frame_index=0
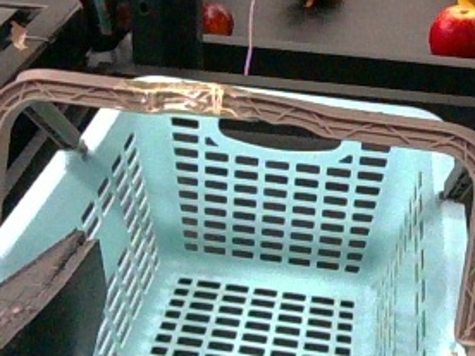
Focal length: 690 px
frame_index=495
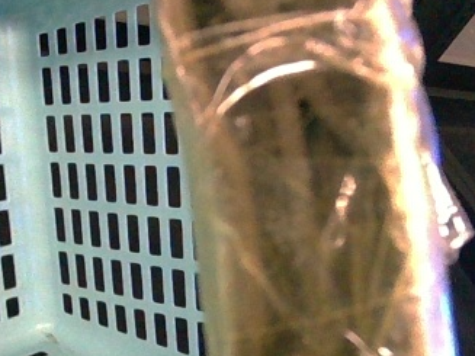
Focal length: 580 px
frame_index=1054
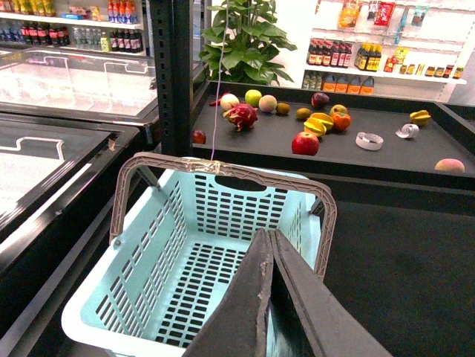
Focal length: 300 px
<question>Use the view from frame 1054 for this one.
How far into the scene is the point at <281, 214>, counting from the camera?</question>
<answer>630 mm</answer>
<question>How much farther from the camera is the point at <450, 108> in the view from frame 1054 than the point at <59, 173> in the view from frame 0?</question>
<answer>1027 mm</answer>
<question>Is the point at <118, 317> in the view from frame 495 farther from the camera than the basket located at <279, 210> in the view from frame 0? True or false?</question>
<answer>false</answer>
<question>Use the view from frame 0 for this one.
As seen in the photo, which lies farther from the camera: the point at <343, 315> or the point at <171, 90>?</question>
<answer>the point at <343, 315></answer>
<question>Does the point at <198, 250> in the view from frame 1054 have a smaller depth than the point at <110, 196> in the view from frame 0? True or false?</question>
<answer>false</answer>
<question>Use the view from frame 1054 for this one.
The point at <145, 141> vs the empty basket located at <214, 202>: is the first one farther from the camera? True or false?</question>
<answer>true</answer>
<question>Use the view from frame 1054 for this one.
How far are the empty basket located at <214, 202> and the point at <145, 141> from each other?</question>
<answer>356 mm</answer>
